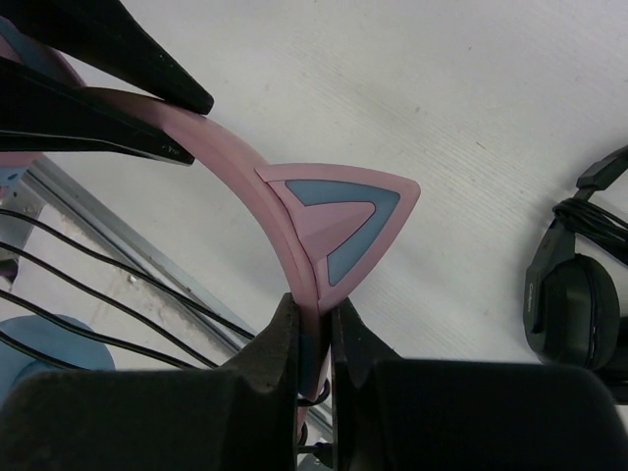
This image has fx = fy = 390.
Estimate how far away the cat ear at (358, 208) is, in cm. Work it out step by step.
Physical size ≈ 4.1 cm
Edge pixels: (298, 236), (416, 183)
Apparent size = √((416 − 298)² + (236 − 183)²) = 129 px
Depth = focal length × physical size ÷ apparent size = 390 × 4.1 ÷ 129 = 12.4 cm
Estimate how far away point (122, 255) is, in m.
0.432
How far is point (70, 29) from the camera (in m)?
0.101
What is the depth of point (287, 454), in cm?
6.3
